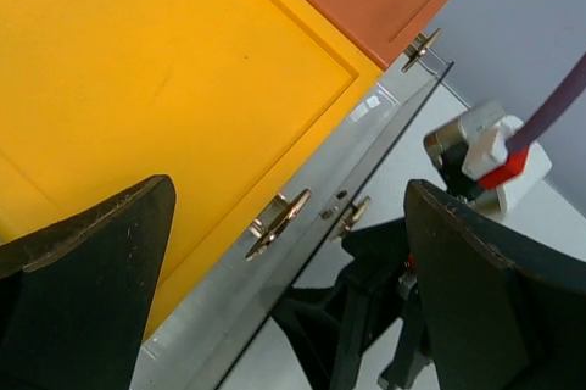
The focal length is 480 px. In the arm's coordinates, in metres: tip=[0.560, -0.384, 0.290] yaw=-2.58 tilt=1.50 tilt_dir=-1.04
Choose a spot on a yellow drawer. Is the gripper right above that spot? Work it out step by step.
Yellow drawer: pixel (109, 40)
Spot straight below the gripper: (259, 215)
Gap right in the picture ≈ -0.064 m
Gap up in the picture ≈ 0.060 m
Picture right, in the arm's axes = (cos(yaw), sin(yaw)) = (cos(-2.58), sin(-2.58)) = (-0.846, -0.533)
Picture up, in the arm's axes = (-sin(yaw), cos(yaw)) = (0.533, -0.846)
Move = gap right · picture right + gap up · picture up = -0.064 · (-0.846, -0.533) + 0.060 · (0.533, -0.846) = (0.086, -0.017) m
Goal = tip + move = (0.560, -0.384) + (0.086, -0.017) = (0.646, -0.401) m
Distance to move = √(0.086² + (-0.017)²) = 0.088 m
Lined up (within 0.02 m)? 0.088 ≥ 0.02, so no
